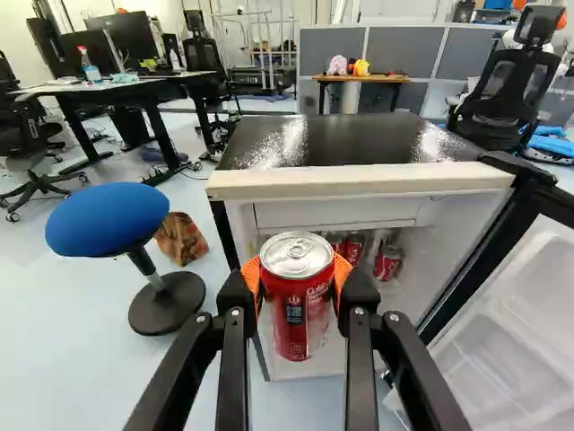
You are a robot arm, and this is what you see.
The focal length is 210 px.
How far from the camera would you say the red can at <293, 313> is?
0.163 meters

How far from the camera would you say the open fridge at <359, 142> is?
0.398 meters

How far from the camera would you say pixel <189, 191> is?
1.832 meters

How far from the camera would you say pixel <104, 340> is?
0.881 meters

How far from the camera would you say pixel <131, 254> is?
0.720 meters

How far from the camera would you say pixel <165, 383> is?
0.089 meters

